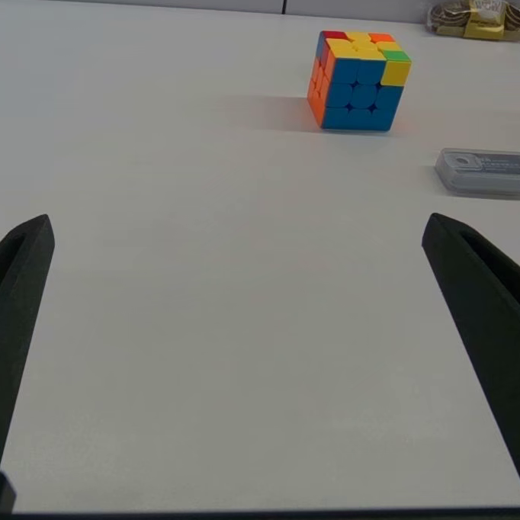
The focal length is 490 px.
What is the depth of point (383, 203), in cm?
30.9
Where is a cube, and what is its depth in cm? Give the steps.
Position in the image: (361, 65)
Edge pixels: (353, 129), (363, 32)
Size in pixels = √((363 - 353)² + (129 - 32)²) = 98 px
True size ≈ 7.3 cm
Depth = focal length · true size / size in pixels = 490 · 7.3 / 98 = 36.5 cm
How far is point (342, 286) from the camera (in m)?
0.252
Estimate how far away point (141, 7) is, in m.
0.583
